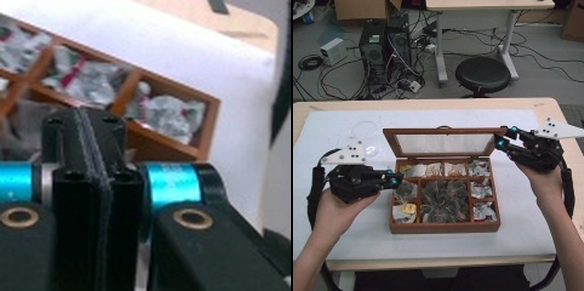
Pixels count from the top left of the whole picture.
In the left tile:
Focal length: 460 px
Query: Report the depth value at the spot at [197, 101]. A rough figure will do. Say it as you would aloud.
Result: thirty-five centimetres
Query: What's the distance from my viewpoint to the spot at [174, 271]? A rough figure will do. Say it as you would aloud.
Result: seven centimetres
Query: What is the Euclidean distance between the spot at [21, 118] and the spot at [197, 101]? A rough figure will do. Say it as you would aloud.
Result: fourteen centimetres
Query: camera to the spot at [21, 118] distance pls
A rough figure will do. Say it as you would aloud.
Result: twenty-seven centimetres
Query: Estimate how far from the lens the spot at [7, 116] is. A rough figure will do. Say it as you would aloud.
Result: twenty-seven centimetres
